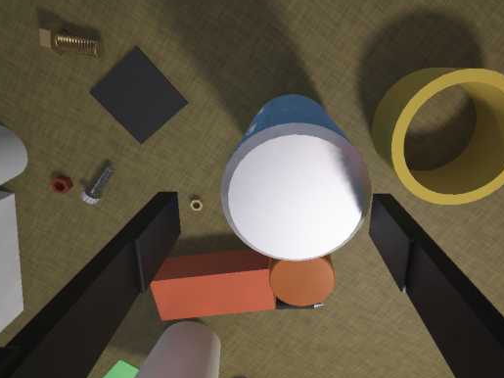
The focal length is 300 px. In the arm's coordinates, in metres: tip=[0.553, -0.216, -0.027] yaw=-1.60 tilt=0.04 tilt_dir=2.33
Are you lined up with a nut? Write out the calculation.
Nut: pixel (196, 207)
Where the gripper would land: (276, 209)
Offset right in the image ≈ -0.073 m
Offset up in the image ≈ -0.060 m
Image right, in the arm's axes = (cos(yaw), sin(yaw)) = (cos(-1.60), sin(-1.60)) = (-0.029, -1.000)
Image up, in the arm's axes = (-sin(yaw), cos(yaw)) = (1.000, -0.029)
Move = offset right × image right + offset up × image up = -0.073 × (-0.029, -1.000) + (-0.060) × (1.000, -0.029) = (-0.058, 0.075) m
Goal = tip + move = (0.553, -0.216) + (-0.058, 0.075) = (0.495, -0.141) m
Distance to move = √((-0.058)² + 0.075²) = 0.095 m
Lined up (within 0.02 m)? 0.095 ≥ 0.02, so no
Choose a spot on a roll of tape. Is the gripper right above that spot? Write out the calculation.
Roll of tape: pixel (485, 147)
Where the gripper would land: (276, 209)
Offset right in the image ≈ 0.155 m
Offset up in the image ≈ 0.004 m
Image right, in the arm's axes = (cos(yaw), sin(yaw)) = (cos(-1.60), sin(-1.60)) = (-0.029, -1.000)
Image up, in the arm's axes = (-sin(yaw), cos(yaw)) = (1.000, -0.029)
Move = offset right × image right + offset up × image up = 0.155 × (-0.029, -1.000) + 0.004 × (1.000, -0.029) = (0.000, -0.155) m
Goal = tip + move = (0.553, -0.216) + (0.000, -0.155) = (0.553, -0.371) m
Distance to move = √(0.000² + (-0.155)²) = 0.155 m
Lined up (within 0.02 m)? 0.155 ≥ 0.02, so no
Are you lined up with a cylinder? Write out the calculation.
Cylinder: pixel (301, 280)
Where the gripper would land: (276, 209)
Offset right in the image ≈ 0.015 m
Offset up in the image ≈ -0.074 m
Image right, in the arm's axes = (cos(yaw), sin(yaw)) = (cos(-1.60), sin(-1.60)) = (-0.029, -1.000)
Image up, in the arm's axes = (-sin(yaw), cos(yaw)) = (1.000, -0.029)
Move = offset right × image right + offset up × image up = 0.015 × (-0.029, -1.000) + (-0.074) × (1.000, -0.029) = (-0.074, -0.013) m
Goal = tip + move = (0.553, -0.216) + (-0.074, -0.013) = (0.479, -0.229) m
Distance to move = √((-0.074)² + (-0.013)²) = 0.075 m
Lined up (within 0.02 m)? 0.075 ≥ 0.02, so no
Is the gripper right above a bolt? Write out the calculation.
Bolt: pixel (96, 190)
Where the gripper would land: (276, 209)
Offset right in the image ≈ -0.152 m
Offset up in the image ≈ -0.043 m (as if seen from straight overhead; perspective puts the point's pixel above the landing spot)
Image right, in the arm's axes = (cos(yaw), sin(yaw)) = (cos(-1.60), sin(-1.60)) = (-0.029, -1.000)
Image up, in the arm's axes = (-sin(yaw), cos(yaw)) = (1.000, -0.029)
Move = offset right × image right + offset up × image up = -0.152 × (-0.029, -1.000) + (-0.043) × (1.000, -0.029) = (-0.039, 0.153) m
Goal = tip + move = (0.553, -0.216) + (-0.039, 0.153) = (0.514, -0.063) m
Distance to move = √((-0.039)² + 0.153²) = 0.158 m
Lined up (within 0.02 m)? 0.158 ≥ 0.02, so no
